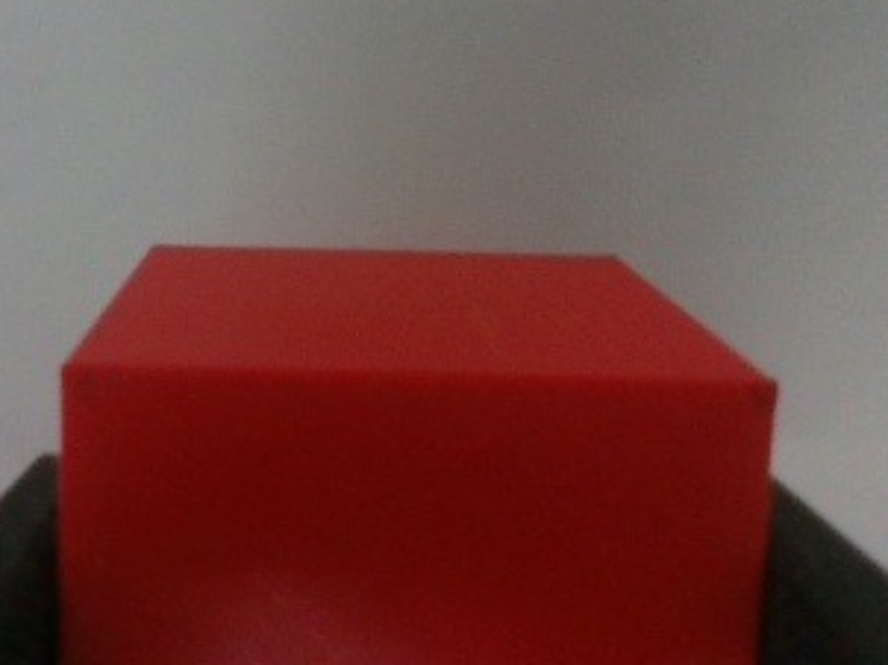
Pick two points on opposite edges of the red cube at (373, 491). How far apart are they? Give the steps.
Real span ≈ 5.2 cm
Edges: (60, 491), (768, 491)
Span in pixels = 768 − 60 = 708 px
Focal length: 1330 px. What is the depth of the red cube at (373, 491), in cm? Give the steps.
Depth = focal length × real span / span in pixels = 1330 × 5.2 / 708 = 9.8 cm
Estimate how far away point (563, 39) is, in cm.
17.4
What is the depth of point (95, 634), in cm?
9.9
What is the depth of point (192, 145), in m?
0.18
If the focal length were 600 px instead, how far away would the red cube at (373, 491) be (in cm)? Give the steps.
Depth = focal length × real span / span in pixels = 600 × 5.2 / 708 = 4.4 cm
